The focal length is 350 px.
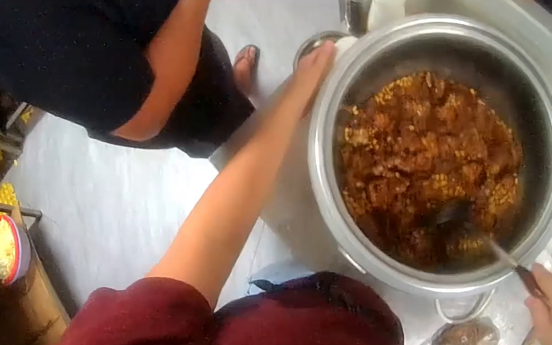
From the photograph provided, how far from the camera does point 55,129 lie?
1743 millimetres

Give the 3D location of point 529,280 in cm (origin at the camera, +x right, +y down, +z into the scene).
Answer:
(27.7, 13.0, 28.8)

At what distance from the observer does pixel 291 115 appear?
44.6cm

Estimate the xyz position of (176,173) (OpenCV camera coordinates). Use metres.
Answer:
(-0.480, 0.010, 1.618)

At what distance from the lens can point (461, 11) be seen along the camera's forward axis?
0.475 meters

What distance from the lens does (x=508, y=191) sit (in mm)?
469

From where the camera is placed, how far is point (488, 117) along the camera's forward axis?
498mm

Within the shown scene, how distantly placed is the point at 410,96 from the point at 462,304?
423 mm

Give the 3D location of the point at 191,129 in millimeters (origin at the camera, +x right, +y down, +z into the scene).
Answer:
(-202, -101, 805)

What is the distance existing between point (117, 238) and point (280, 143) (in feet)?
4.634

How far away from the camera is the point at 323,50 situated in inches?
18.72

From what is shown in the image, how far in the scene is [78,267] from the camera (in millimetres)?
1578

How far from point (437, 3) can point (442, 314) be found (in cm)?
56.5

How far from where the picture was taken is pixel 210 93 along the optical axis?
2.744 ft

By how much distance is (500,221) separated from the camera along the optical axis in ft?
1.557
